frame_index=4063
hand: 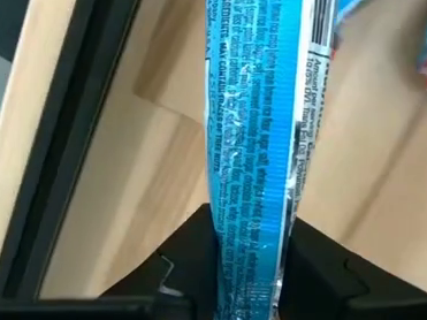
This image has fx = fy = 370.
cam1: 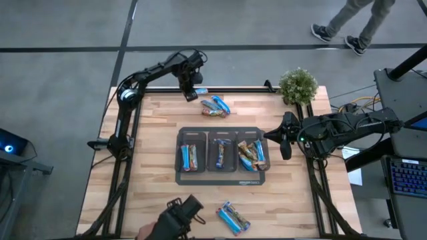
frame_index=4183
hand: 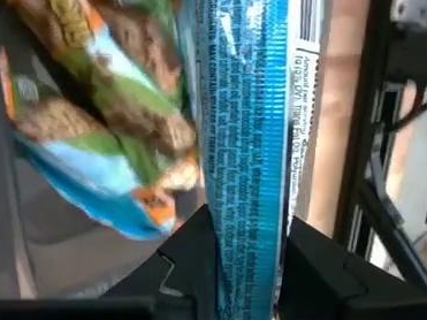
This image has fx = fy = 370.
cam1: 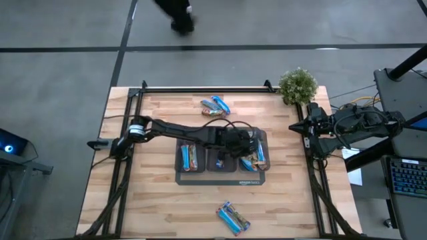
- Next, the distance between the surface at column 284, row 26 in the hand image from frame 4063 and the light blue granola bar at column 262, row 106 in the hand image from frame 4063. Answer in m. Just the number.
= 0.017
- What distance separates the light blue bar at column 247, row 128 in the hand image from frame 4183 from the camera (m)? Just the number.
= 0.074
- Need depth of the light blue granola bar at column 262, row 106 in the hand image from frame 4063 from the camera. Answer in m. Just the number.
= 0.077
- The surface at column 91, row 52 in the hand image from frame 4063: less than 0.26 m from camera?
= yep
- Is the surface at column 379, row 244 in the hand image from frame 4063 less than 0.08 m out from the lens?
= nope
